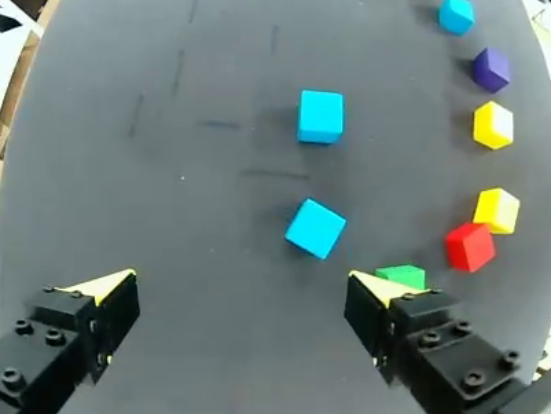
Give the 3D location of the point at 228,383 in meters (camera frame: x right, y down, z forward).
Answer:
(-0.035, 0.153, 0.213)

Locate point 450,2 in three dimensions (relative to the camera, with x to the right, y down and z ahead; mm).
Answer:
(188, -196, 199)

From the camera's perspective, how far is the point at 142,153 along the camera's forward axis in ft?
0.734

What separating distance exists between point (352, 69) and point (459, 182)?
13.9 centimetres

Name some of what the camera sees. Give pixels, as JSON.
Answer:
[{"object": "green cube", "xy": [401, 277]}]

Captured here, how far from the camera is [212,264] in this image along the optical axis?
0.219m

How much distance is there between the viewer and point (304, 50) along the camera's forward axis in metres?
0.228

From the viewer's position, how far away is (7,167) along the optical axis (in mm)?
222

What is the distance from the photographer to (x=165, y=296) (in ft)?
0.713

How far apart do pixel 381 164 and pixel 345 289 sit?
4.04 inches

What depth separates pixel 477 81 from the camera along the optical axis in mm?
223

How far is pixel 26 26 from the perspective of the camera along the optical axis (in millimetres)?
861

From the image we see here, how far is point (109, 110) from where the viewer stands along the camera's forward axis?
22.6 centimetres

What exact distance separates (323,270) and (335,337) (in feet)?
0.194

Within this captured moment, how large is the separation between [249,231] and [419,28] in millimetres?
261
